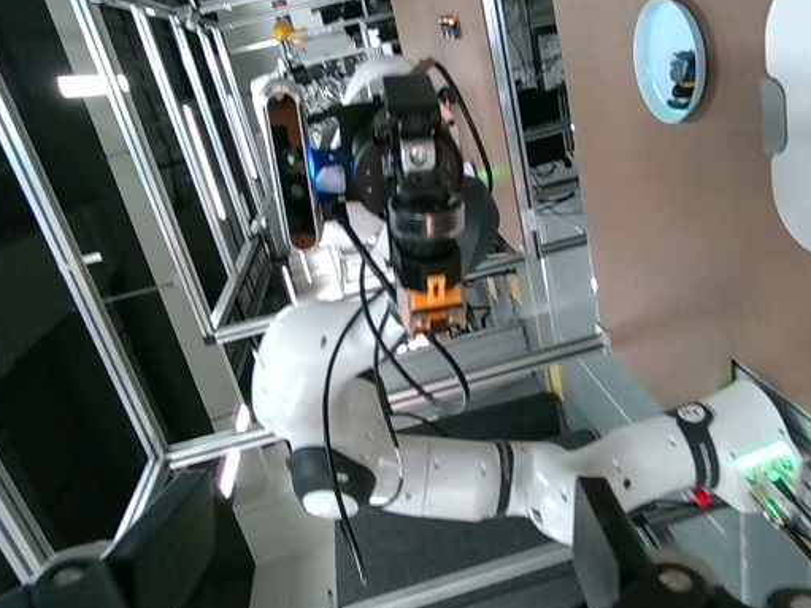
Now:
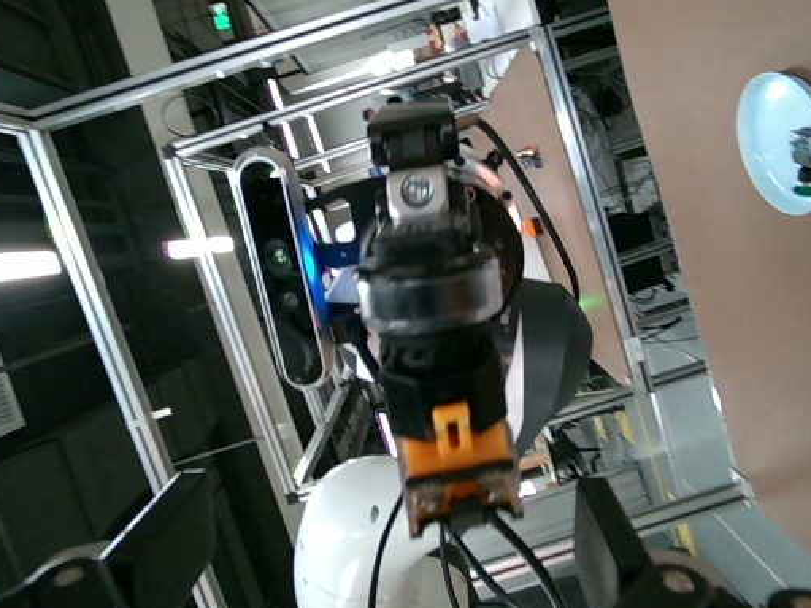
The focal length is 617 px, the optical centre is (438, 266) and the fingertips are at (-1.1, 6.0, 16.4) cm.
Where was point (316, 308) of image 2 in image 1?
[314, 197]
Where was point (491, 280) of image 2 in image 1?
[460, 214]
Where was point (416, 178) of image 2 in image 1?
[419, 147]
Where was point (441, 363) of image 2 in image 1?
[433, 255]
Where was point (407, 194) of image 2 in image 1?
[413, 157]
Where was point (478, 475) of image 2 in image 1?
[445, 310]
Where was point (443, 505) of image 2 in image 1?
[427, 325]
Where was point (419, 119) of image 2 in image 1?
[418, 107]
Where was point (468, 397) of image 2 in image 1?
[445, 271]
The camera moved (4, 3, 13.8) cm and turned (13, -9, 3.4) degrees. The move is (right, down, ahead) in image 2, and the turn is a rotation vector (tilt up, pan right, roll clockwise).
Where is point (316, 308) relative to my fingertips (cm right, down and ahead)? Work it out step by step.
In image 1: (314, 197)
Lens distortion: small
With the camera's turn undone = (314, 197) rotated by (-13, 9, -3.4) degrees = (413, 342)
Disparity in x = 413 - 316 = 97 px
Pixels from centre = 413 - 438 = -25 px
Depth = (focal length · move right - pixels from centre · move ahead) / disparity = (617 · 4 - (-25) · 13.8) / 97 = (2468 - (-345)) / 97 = 2813 / 97 = 29.0 cm
Right of the camera = (x - centre x) · depth / focal length = (316 - 438) · 29.0 / 617 = -5.7 cm
Down from the camera = (y - centre y) · depth / focal length = (308 - 266) · 29.0 / 617 = 2.0 cm
Offset = (right, down, depth) - fingertips = (-5.7, 2.0, 29.0) - (-1.1, 6.0, 16.4) = (-4.6, -4.0, 12.6) cm
Between the fingers? no
